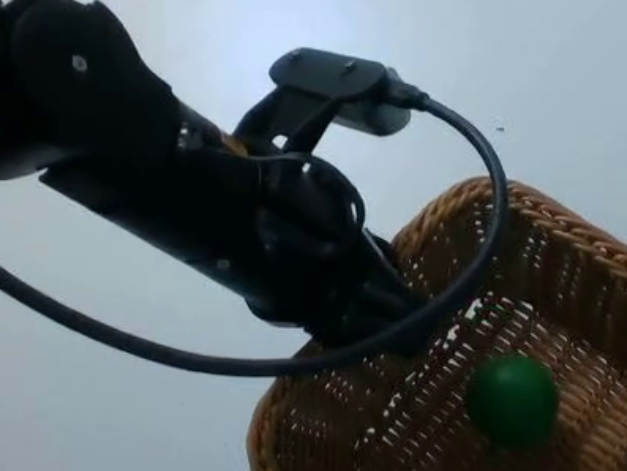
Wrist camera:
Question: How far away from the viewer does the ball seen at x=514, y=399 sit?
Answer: 48.1cm

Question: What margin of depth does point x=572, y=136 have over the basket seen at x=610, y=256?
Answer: 12.7cm

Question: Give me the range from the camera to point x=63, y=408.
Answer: 58.8cm

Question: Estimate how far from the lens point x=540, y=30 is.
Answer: 64.0cm

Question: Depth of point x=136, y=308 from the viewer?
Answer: 60.9cm

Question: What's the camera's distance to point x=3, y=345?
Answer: 61.7cm

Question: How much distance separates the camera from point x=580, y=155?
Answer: 59.2cm

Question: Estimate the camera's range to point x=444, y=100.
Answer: 63.0cm

